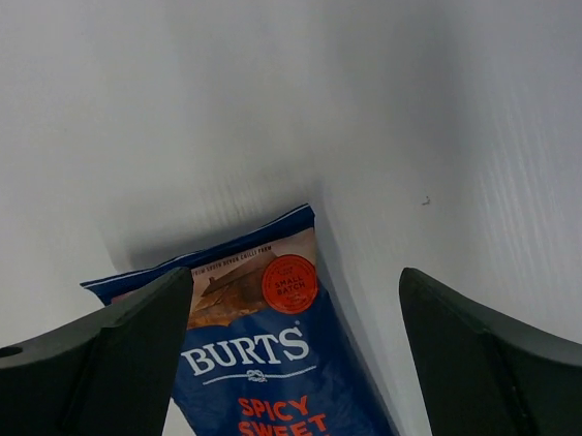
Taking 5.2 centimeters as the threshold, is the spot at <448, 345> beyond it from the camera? yes
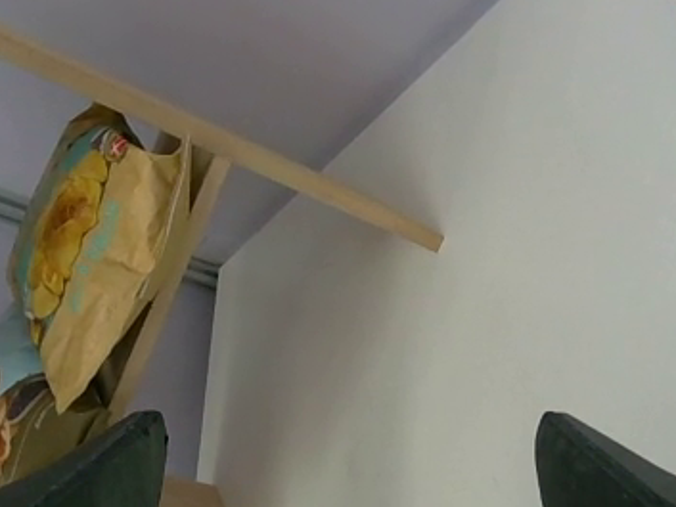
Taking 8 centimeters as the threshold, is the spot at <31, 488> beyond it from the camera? yes
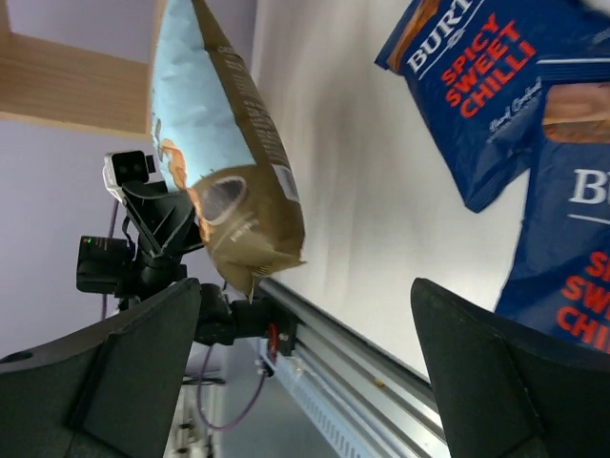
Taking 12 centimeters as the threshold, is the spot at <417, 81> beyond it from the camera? yes
